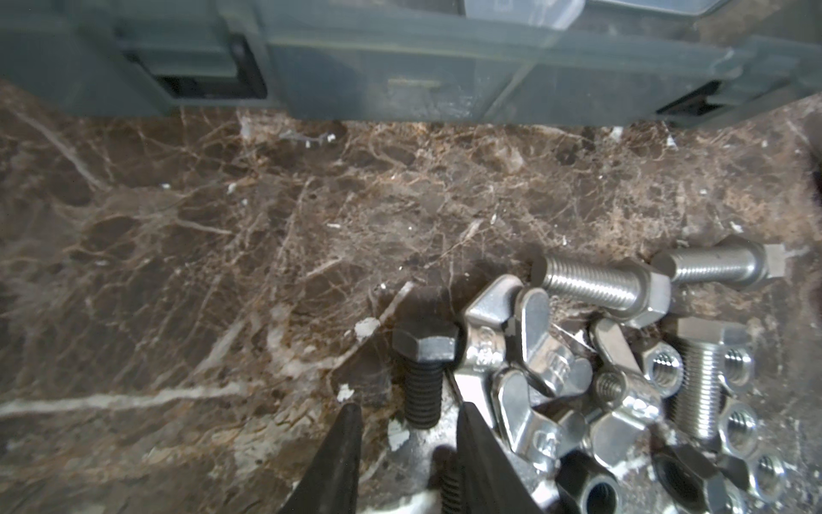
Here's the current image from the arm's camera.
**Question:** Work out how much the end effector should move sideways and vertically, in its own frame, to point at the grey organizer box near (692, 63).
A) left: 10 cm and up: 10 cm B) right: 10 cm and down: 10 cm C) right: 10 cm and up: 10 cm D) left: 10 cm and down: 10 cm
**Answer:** C) right: 10 cm and up: 10 cm

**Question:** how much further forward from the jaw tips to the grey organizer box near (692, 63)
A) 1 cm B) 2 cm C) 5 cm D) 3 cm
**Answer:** C) 5 cm

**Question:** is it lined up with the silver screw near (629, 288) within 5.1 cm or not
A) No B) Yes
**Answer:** A) No

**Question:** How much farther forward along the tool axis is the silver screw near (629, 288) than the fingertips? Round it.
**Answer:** 4 cm.

